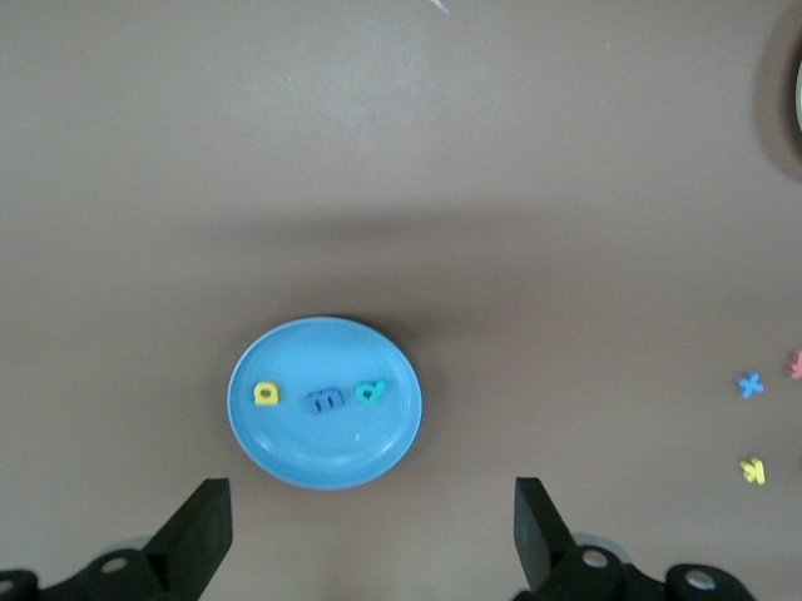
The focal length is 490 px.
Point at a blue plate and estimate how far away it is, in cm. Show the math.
Location: (341, 425)
Endpoints: (228, 403), (421, 403)
Size in the image = 421 - 228 = 193 px
Physical size ~ 19.8 cm
Depth = focal length * physical size / size in the image = 490 * 19.8 / 193 = 50.3 cm
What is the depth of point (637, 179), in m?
0.466
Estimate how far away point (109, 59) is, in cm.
41.1
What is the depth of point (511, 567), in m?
0.611
